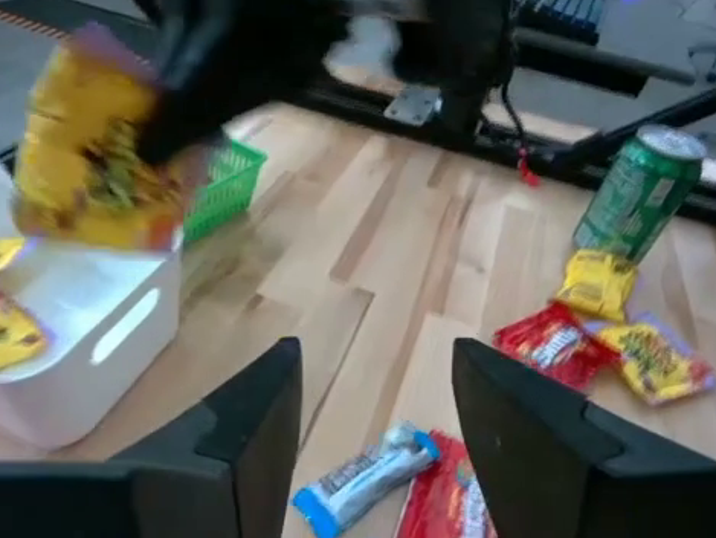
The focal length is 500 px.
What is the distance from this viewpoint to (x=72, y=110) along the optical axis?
16.2cm

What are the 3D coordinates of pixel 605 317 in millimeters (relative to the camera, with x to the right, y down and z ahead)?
(203, 40, 416)

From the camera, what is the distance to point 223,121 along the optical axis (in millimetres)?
198

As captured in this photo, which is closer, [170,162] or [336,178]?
[170,162]

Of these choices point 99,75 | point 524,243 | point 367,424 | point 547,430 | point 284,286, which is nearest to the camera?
point 547,430

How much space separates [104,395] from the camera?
28.3 centimetres

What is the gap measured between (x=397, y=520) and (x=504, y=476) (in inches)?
8.67

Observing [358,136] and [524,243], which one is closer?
[524,243]

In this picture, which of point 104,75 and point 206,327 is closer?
point 104,75

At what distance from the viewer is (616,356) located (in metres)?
0.377

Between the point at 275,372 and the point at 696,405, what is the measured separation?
15.68 inches

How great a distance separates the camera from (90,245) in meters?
0.185

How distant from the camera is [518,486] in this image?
3.06 inches

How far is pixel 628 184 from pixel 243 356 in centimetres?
34.8

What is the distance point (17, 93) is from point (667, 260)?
287.9 cm

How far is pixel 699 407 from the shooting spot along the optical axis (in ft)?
1.221

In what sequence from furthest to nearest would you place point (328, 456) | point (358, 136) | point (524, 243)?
point (358, 136) > point (524, 243) > point (328, 456)

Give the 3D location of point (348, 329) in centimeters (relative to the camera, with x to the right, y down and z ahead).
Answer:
(-0.8, 4.6, 37.7)

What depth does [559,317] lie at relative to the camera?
1.327 ft

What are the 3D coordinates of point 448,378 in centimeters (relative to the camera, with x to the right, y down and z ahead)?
(6.4, 7.8, 35.7)

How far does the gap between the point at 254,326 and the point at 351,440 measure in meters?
0.113

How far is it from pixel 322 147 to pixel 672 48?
2.272ft

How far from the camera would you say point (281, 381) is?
0.082 meters
